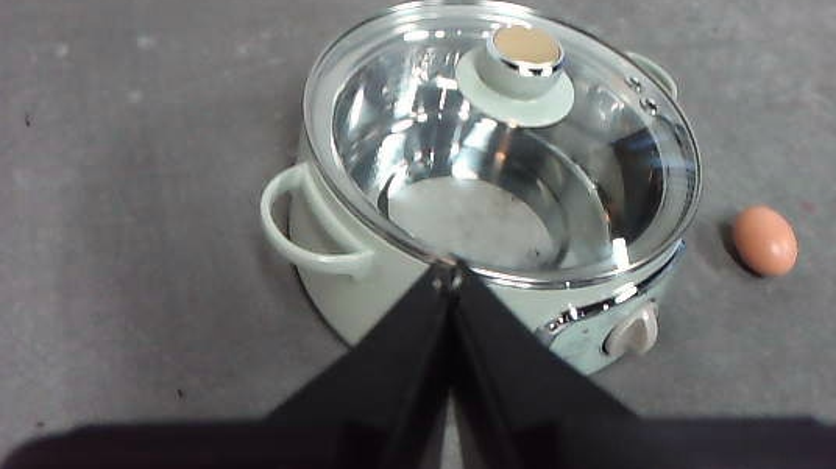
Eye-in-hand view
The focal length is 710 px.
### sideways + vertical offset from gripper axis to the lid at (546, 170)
right by 2.8 inches; down by 5.0 inches

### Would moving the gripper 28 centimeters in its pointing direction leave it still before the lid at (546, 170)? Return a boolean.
true

